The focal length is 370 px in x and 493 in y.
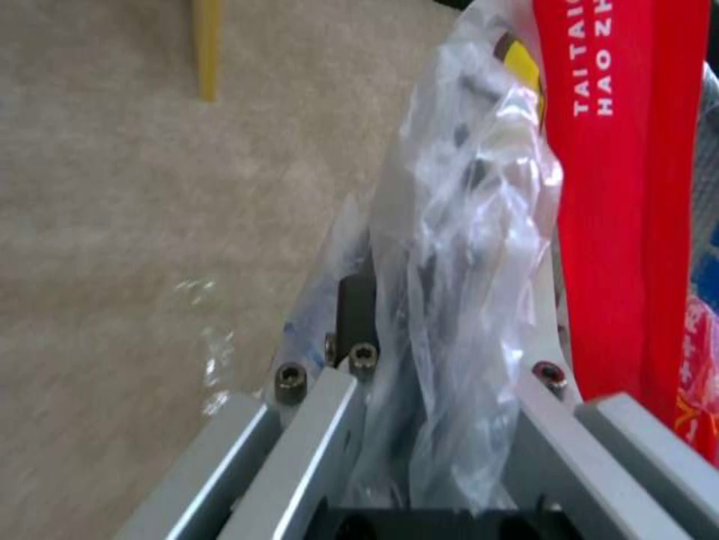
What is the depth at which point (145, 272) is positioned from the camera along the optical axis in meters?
0.444

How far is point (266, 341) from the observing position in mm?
467

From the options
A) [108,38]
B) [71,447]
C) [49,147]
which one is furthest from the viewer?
[108,38]

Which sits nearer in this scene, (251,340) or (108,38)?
(251,340)

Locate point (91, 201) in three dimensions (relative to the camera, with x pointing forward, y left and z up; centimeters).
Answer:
(45.2, 33.2, 6.3)

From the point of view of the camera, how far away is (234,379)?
1.425ft

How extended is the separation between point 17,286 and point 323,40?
0.620 metres

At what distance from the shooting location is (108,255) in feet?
1.424

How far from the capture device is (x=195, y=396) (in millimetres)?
411

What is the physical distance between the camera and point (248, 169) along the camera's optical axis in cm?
56.7

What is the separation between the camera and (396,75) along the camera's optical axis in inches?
32.82

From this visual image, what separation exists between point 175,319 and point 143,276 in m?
0.057

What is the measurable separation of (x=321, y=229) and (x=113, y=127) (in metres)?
0.308

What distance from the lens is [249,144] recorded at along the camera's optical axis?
1.926 feet

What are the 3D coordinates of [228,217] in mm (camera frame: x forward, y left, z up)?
(519, 185, 55)

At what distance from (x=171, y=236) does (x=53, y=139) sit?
173mm

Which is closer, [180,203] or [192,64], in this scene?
[180,203]

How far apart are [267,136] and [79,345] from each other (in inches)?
13.73

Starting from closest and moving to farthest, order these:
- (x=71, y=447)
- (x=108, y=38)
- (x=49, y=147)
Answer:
(x=71, y=447)
(x=49, y=147)
(x=108, y=38)

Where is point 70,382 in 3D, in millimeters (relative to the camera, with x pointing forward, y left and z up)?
(370, 294, -87)

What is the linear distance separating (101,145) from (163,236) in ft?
0.434

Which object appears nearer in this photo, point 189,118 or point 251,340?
point 251,340

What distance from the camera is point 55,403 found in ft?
1.178
